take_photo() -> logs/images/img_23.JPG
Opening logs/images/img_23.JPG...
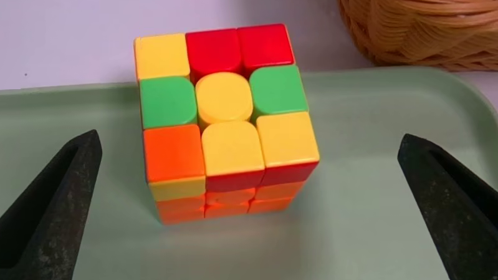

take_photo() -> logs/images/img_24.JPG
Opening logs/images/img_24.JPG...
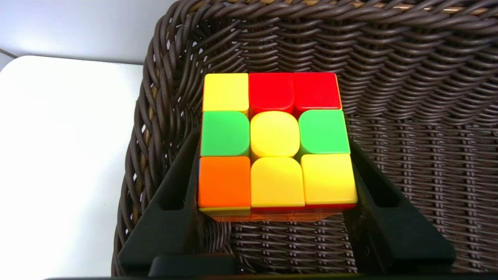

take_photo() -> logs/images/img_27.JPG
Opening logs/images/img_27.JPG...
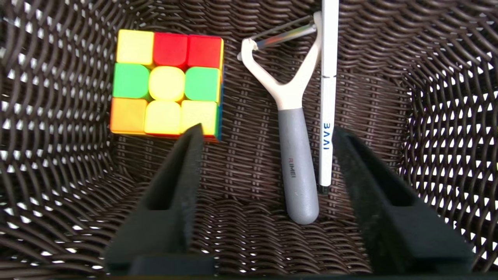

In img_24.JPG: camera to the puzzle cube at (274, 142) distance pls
9.8cm
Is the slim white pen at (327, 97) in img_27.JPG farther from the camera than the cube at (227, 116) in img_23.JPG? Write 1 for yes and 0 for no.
1
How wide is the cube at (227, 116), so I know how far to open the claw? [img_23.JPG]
1.9cm
